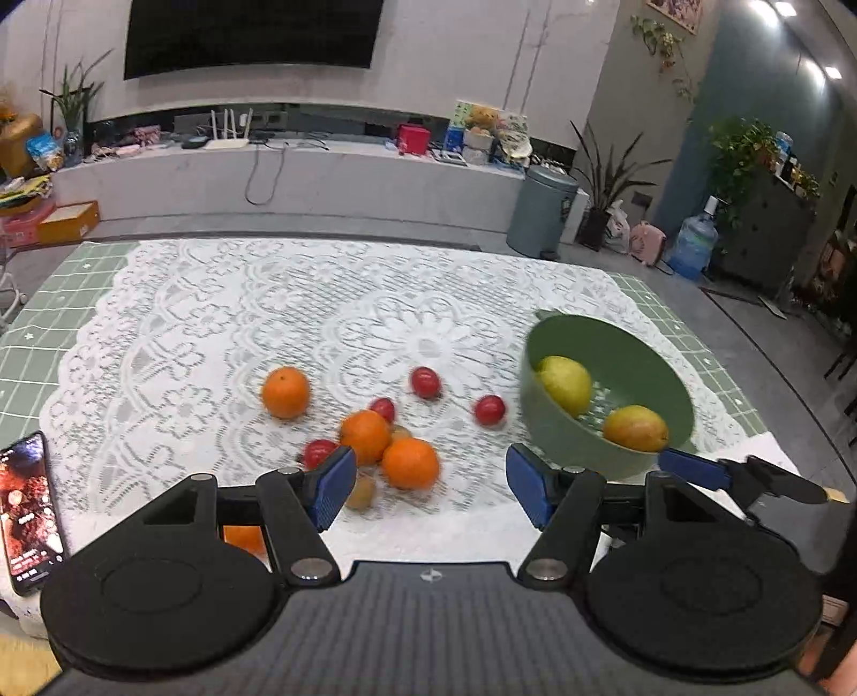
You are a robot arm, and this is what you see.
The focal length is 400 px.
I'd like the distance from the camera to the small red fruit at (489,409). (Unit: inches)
~15.0 in
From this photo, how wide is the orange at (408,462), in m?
~0.044 m
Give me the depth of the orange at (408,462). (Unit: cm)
~29.6 cm
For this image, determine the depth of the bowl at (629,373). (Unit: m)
~0.434 m
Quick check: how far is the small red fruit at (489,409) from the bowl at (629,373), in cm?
~19.1 cm
